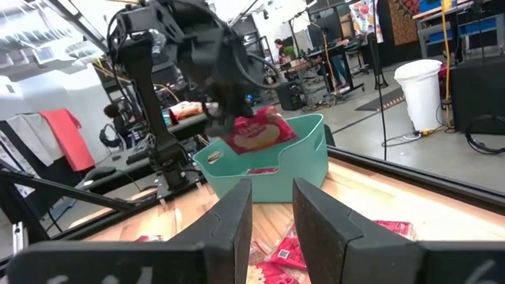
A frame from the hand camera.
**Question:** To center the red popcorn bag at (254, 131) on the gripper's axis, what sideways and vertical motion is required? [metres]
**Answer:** In the gripper frame, pointing the fingers straight at the red popcorn bag at (254, 131) calls for a shift of 0.006 m to the left and 0.109 m down.

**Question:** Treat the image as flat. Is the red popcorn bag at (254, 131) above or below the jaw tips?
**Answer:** In the image, the red popcorn bag at (254, 131) is above the jaw tips.

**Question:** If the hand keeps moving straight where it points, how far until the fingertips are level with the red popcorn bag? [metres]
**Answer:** Projected onto the approach axis, the distance from the fingertips to the red popcorn bag comes to 0.416 m.

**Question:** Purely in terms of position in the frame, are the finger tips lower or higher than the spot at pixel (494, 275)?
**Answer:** In the frame, the finger tips appear higher than the spot at pixel (494, 275).

